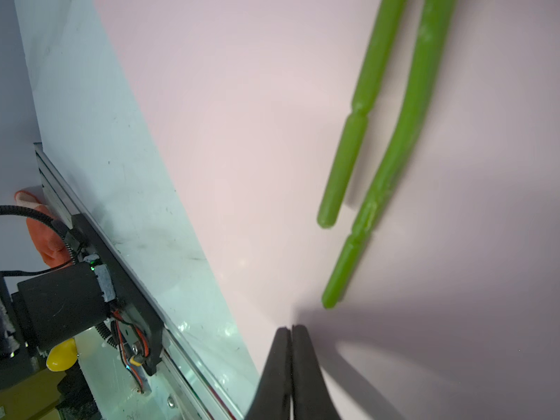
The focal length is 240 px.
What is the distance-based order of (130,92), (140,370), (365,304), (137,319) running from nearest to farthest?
(365,304)
(130,92)
(137,319)
(140,370)

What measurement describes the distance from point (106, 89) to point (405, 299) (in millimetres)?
218

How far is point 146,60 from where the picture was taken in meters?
0.127

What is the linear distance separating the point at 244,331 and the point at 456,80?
0.423 ft

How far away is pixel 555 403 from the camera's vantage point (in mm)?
52

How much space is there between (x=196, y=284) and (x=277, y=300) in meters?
0.067

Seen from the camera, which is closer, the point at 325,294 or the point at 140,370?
the point at 325,294

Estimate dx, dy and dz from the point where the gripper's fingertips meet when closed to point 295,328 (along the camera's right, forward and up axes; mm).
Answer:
(3, -5, 6)

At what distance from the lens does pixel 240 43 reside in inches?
3.23

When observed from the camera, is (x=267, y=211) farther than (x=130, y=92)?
No

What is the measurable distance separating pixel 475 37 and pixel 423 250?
0.152 feet

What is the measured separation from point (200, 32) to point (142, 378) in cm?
29.3

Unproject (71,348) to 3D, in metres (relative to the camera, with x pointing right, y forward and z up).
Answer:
(-0.496, 0.588, -0.308)

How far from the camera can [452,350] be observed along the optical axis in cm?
6.3

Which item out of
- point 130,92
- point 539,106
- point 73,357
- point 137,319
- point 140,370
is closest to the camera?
point 539,106

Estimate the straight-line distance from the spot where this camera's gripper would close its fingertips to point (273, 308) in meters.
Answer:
0.014

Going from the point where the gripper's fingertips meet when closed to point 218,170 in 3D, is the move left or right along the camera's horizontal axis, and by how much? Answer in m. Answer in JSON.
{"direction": "left", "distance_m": 0.030}

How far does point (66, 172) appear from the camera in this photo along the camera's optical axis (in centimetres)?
30.6

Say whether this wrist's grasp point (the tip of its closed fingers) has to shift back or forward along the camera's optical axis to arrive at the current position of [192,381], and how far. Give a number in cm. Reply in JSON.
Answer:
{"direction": "forward", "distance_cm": 10.0}

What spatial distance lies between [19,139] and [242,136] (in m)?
0.499

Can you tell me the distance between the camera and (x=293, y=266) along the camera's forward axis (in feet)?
0.308

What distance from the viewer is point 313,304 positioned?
3.62 inches

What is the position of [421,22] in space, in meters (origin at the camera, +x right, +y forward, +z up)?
(0.031, 0.049, 0.038)

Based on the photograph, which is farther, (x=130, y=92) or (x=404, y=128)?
(x=130, y=92)

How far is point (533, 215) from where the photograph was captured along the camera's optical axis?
1.84 inches

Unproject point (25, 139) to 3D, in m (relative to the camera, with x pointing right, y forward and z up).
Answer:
(-0.407, 0.391, 0.106)

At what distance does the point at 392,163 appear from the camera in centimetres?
5.9
